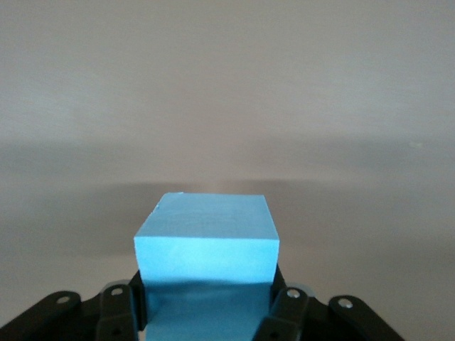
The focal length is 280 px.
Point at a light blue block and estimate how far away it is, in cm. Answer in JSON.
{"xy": [206, 246], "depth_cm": 11.3}
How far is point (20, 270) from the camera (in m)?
0.27
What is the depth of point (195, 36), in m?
0.25
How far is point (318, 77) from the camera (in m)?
0.26
